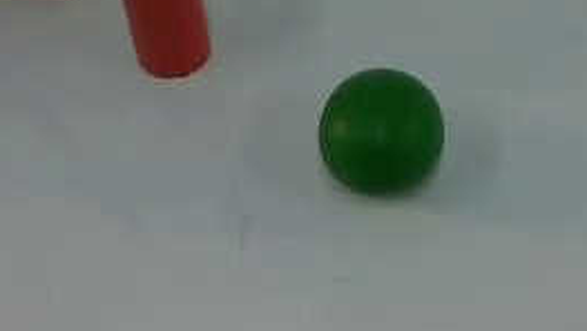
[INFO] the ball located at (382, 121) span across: 4.1 cm.
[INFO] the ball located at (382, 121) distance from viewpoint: 44.5 cm.
